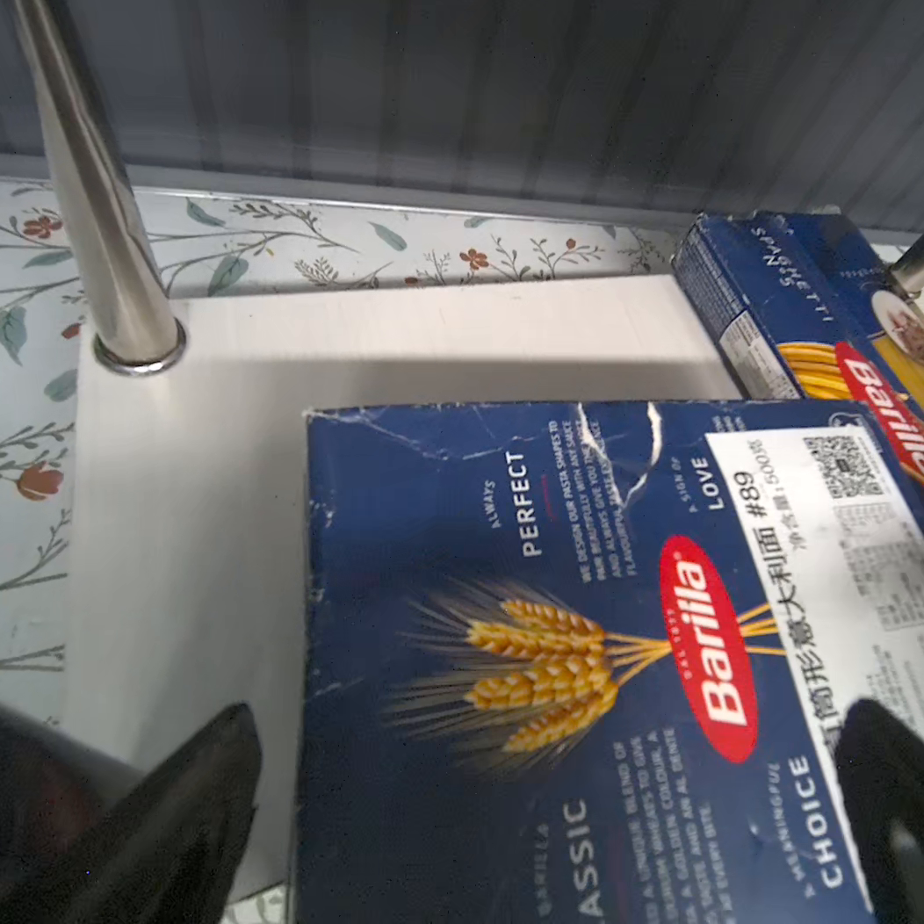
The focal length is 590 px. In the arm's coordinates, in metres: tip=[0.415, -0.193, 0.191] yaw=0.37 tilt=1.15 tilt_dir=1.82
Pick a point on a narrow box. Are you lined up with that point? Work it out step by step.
Narrow box: pixel (799, 326)
Where the gripper would land if it went straight down: (489, 779)
Gap right in the image ≈ 0.150 m
Gap up in the image ≈ 0.188 m
Image right, in the arm's axes = (cos(yaw), sin(yaw)) = (cos(0.37), sin(0.37)) = (0.932, 0.362)
Image up, in the arm's axes = (-sin(yaw), cos(yaw)) = (-0.362, 0.932)
Move = gap right × image right + gap up × image up = 0.150 × (0.932, 0.362) + 0.188 × (-0.362, 0.932) = (0.072, 0.230) m
Target = tip + move = (0.415, -0.193) + (0.072, 0.230) = (0.487, 0.037) m
Distance to move = √(0.072² + 0.230²) = 0.241 m
Lined up (within 0.02 m)? 0.241 ≥ 0.02, so no
